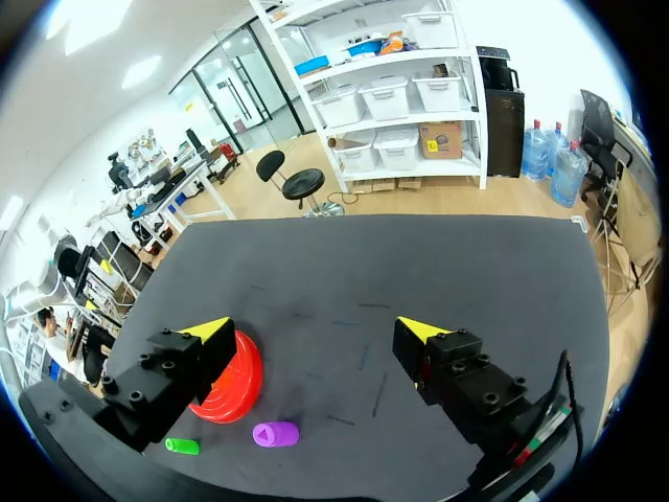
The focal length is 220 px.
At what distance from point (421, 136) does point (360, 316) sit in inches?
57.15

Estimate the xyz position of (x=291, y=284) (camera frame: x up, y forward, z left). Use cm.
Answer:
(-7.0, 37.5, 5.3)

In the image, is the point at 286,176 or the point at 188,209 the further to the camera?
the point at 188,209

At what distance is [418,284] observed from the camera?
28.4 centimetres

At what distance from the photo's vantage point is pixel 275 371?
0.272 metres

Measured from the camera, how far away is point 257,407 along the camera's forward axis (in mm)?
239

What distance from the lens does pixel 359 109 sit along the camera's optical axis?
1.215 meters

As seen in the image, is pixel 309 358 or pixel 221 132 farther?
pixel 221 132

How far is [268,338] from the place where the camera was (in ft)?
1.040

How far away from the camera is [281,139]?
11.485 feet

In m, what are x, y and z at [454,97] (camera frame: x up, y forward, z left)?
(0.846, 0.893, -0.762)

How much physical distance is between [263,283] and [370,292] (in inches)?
7.90

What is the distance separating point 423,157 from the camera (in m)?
1.410

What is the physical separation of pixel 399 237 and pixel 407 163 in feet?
4.090

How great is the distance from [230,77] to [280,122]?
4.421ft

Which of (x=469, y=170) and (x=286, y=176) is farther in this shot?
(x=286, y=176)

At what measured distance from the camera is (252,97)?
307.1 cm
